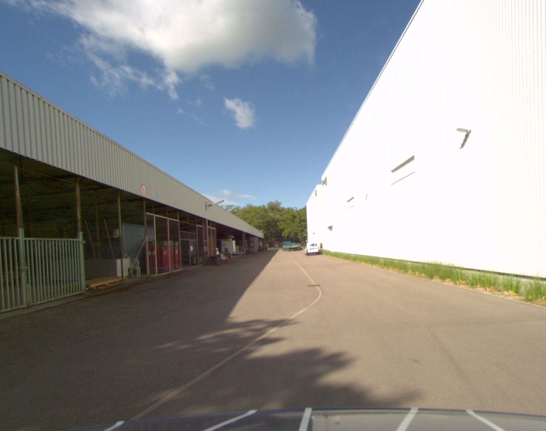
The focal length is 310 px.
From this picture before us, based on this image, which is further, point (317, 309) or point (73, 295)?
point (73, 295)

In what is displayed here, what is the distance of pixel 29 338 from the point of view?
6443 millimetres

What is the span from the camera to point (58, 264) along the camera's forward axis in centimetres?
993

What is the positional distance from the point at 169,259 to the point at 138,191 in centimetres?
558

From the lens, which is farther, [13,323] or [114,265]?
[114,265]

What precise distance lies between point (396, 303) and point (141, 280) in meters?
12.5

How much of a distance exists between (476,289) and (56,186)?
20.3m

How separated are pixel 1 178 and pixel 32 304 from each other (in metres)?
10.2

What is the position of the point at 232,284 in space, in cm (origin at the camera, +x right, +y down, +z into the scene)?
(-166, 306, 1368)

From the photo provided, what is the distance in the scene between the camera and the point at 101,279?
1429 cm

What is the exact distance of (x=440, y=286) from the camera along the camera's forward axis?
395 inches

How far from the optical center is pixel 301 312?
792 cm

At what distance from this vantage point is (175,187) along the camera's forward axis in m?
19.7

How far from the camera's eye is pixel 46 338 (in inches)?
252

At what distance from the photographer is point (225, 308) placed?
8648 millimetres

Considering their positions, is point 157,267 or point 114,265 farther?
point 157,267

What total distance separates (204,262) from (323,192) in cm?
3799

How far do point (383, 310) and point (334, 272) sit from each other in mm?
10433

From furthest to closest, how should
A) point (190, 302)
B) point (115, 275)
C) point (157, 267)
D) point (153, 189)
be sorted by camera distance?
1. point (157, 267)
2. point (153, 189)
3. point (115, 275)
4. point (190, 302)

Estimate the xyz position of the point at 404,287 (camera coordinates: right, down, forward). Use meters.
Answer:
(4.68, 2.55, 10.39)

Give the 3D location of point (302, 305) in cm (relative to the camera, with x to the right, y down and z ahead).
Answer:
(90, 261, 880)

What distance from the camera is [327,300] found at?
9505 mm

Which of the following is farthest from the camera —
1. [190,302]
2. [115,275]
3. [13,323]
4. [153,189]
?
[153,189]
